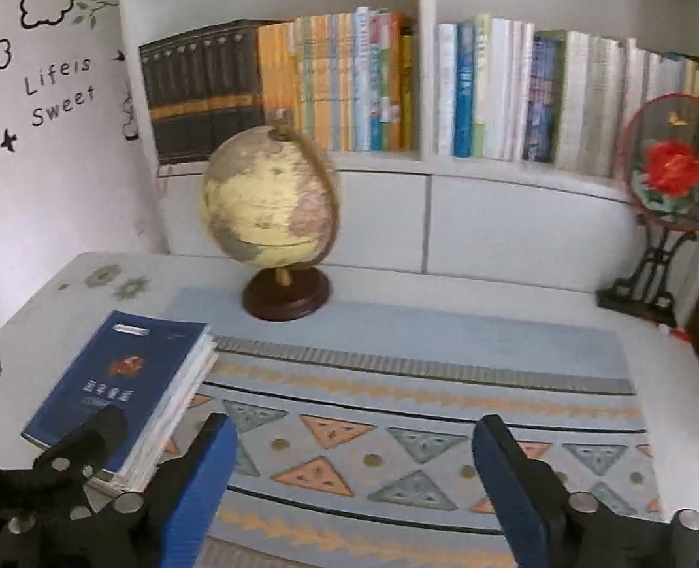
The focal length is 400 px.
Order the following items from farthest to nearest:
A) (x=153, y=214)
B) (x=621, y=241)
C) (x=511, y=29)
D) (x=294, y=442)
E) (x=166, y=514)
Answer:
(x=153, y=214) → (x=621, y=241) → (x=511, y=29) → (x=294, y=442) → (x=166, y=514)

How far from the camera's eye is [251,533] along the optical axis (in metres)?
0.32

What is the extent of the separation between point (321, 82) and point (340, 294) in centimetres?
33.4

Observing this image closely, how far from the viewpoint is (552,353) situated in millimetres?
489

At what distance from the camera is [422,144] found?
0.55 m

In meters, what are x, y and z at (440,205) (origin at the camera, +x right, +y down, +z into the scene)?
(0.138, -0.120, 0.595)

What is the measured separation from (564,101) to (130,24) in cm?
71.3

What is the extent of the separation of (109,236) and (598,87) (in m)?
2.13

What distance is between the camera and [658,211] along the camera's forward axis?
457 mm

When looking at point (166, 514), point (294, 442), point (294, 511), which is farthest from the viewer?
point (294, 442)

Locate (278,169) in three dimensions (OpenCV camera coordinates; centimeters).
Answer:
(-8.1, -13.2, 44.6)

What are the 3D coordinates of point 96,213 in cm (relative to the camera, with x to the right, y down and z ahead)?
(-127.7, -38.2, 173.1)

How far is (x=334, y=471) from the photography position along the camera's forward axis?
0.37 meters

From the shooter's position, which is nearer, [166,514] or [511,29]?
[166,514]

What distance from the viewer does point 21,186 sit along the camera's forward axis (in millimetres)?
1250

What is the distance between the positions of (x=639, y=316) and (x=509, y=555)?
0.46 meters

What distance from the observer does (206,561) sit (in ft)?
0.95

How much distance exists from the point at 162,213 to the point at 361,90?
0.44 m

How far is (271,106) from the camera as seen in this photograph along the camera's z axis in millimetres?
607

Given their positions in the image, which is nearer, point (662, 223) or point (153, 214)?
point (662, 223)

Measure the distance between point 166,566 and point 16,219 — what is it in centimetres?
184.2

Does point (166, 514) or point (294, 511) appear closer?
point (166, 514)

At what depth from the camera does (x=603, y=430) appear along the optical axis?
0.38 m
